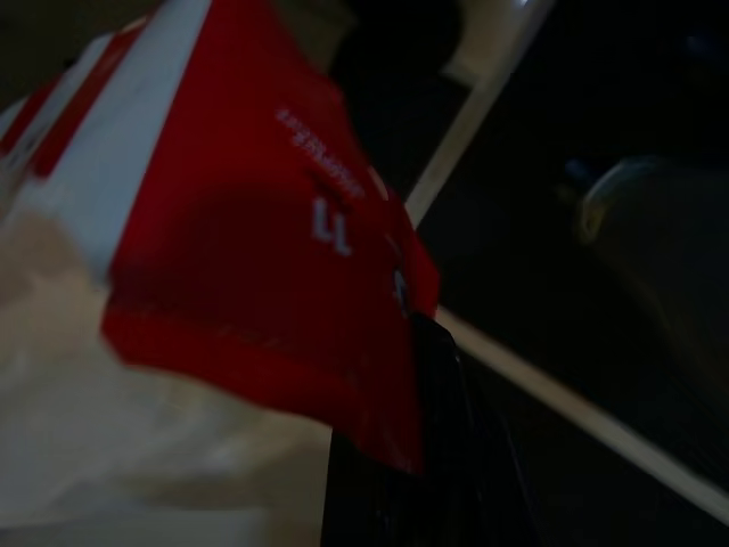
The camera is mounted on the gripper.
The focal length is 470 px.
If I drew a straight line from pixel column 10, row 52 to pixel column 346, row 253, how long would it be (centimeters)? Taking depth into account, pixel column 10, row 52 and pixel column 346, row 253 are 110.2 centimeters apart.
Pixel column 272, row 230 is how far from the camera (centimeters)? Measured from the camera, pixel column 272, row 230 is 6.8 centimeters away.
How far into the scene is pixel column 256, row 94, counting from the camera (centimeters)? Pixel column 256, row 94 has a depth from the camera of 8.0 centimeters.
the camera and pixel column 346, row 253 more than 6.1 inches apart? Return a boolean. False
